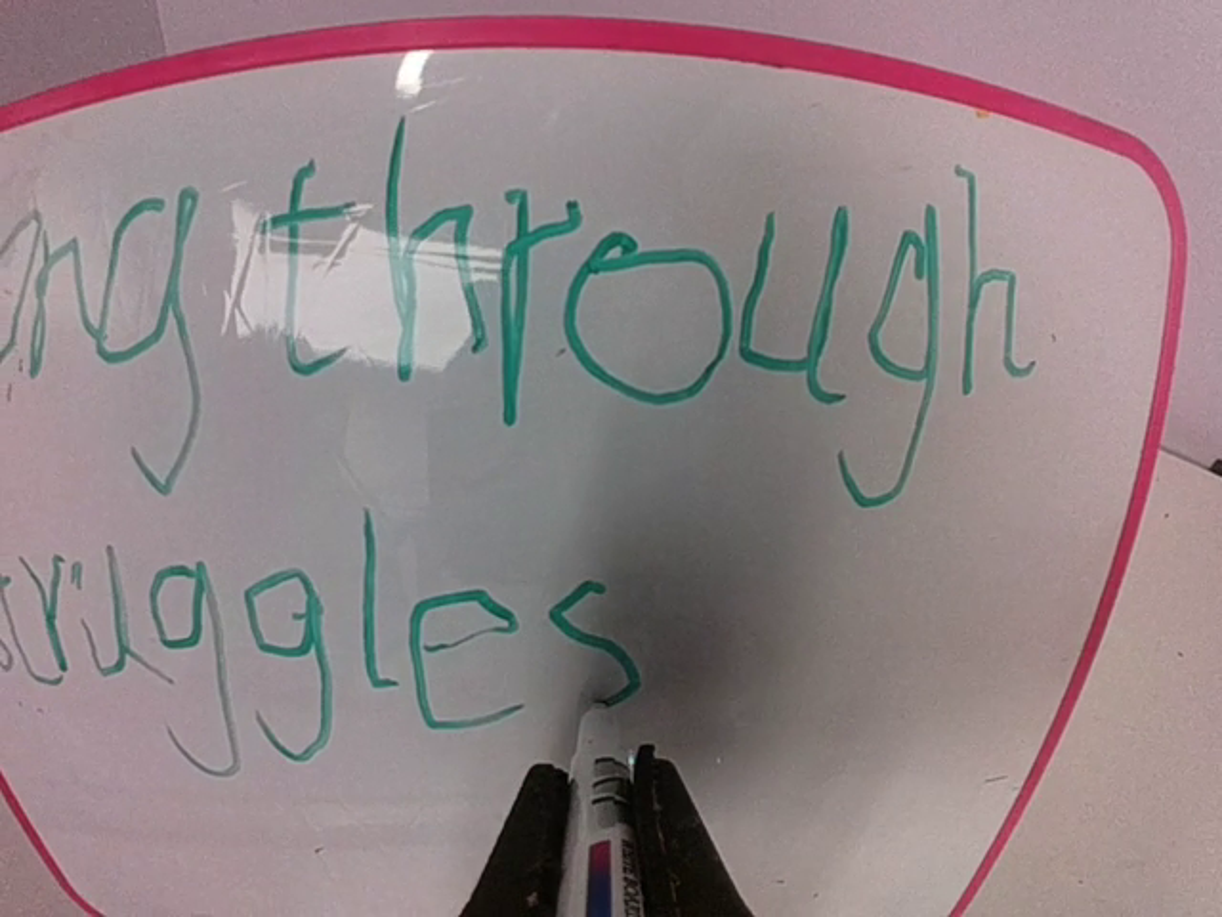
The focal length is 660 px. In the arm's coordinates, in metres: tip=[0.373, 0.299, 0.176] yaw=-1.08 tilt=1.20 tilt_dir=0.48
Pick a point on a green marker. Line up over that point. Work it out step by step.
Green marker: pixel (606, 849)
Going straight down, the gripper lands at: (612, 789)
Gap right in the image: about -0.002 m
Gap up in the image: about -0.014 m
Image right, in the arm's axes = (cos(yaw), sin(yaw)) = (cos(-1.08), sin(-1.08)) = (0.471, -0.882)
Image up, in the arm's axes = (-sin(yaw), cos(yaw)) = (0.882, 0.471)
Move = gap right * image right + gap up * image up = -0.002 * (0.471, -0.882) + (-0.014) * (0.882, 0.471) = (-0.013, -0.005) m
Goal = tip + move = (0.373, 0.299) + (-0.013, -0.005) = (0.360, 0.294) m
Distance to move = sqrt((-0.013)^2 + (-0.005)^2) = 0.014 m
Lined up before moving (within 0.02 m)? 0.014 < 0.02, so yes
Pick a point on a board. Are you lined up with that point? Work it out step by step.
Board: pixel (860, 633)
Going straight down, the gripper lands at: (612, 789)
Gap right in the image: about 0.059 m
Gap up in the image: about 0.038 m
Image right, in the arm's axes = (cos(yaw), sin(yaw)) = (cos(-1.08), sin(-1.08)) = (0.471, -0.882)
Image up, in the arm's axes = (-sin(yaw), cos(yaw)) = (0.882, 0.471)
Move = gap right * image right + gap up * image up = 0.059 * (0.471, -0.882) + 0.038 * (0.882, 0.471) = (0.061, -0.034) m
Goal = tip + move = (0.373, 0.299) + (0.061, -0.034) = (0.434, 0.265) m
Distance to move = sqrt(0.061^2 + (-0.034)^2) = 0.070 m
Lined up (within 0.02 m)? 0.070 >= 0.02, so no
